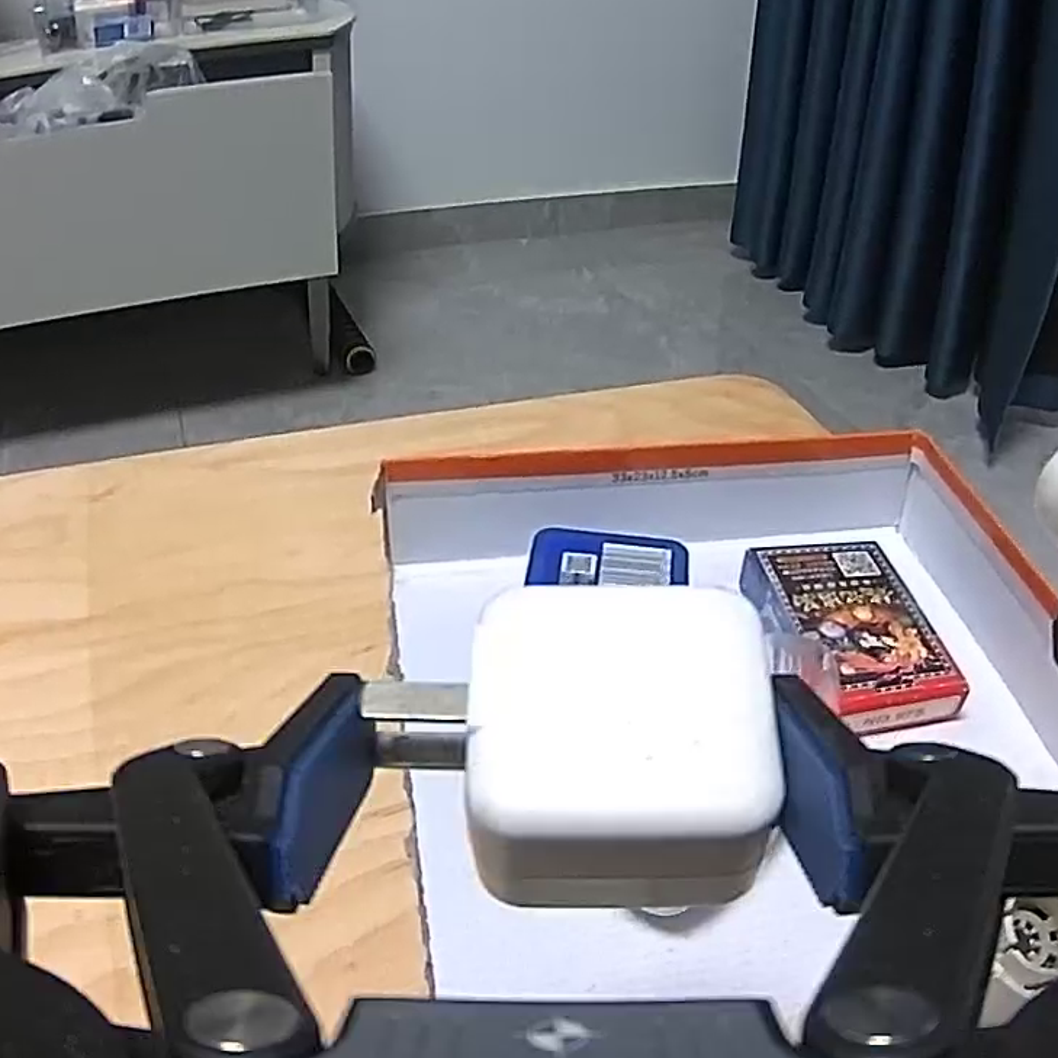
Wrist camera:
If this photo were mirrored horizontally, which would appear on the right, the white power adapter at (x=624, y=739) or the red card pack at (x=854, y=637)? The white power adapter.
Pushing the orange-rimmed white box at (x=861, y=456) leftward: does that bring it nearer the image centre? Yes.
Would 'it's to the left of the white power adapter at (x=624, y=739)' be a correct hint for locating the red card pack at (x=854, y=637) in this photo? No.
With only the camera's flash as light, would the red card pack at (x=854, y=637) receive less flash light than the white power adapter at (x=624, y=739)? Yes.
